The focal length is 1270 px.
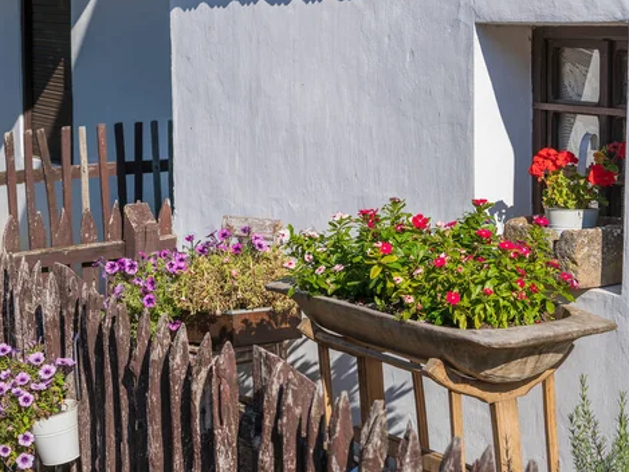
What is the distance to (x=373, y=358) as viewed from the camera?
4.47m

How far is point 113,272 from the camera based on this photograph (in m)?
5.85

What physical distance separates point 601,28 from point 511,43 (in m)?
0.40

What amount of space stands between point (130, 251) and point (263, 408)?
373cm

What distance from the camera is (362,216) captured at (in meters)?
4.58

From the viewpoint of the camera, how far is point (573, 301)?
13.8 feet

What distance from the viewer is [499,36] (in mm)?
4979

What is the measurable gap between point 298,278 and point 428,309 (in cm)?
65

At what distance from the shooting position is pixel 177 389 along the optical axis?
12.9 feet

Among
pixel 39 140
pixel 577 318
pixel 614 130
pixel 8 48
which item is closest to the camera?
pixel 577 318

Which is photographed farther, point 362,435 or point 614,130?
point 614,130

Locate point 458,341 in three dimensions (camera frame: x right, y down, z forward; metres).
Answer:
(0.44, 0.32, 3.88)

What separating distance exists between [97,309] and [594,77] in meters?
2.06

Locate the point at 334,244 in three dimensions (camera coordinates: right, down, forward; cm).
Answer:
(7, 3, 455)

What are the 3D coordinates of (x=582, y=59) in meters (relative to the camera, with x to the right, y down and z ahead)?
(1.03, -0.68, 4.87)

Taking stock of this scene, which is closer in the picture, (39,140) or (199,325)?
(199,325)

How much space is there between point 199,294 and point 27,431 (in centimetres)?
111

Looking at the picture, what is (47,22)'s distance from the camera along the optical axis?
392 inches

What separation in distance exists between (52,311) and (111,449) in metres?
0.66

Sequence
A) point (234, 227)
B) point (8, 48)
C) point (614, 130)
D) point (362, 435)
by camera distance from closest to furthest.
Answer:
point (362, 435), point (614, 130), point (234, 227), point (8, 48)

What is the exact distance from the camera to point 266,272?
5657mm

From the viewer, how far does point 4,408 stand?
4644 millimetres

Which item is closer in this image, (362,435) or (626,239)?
(362,435)
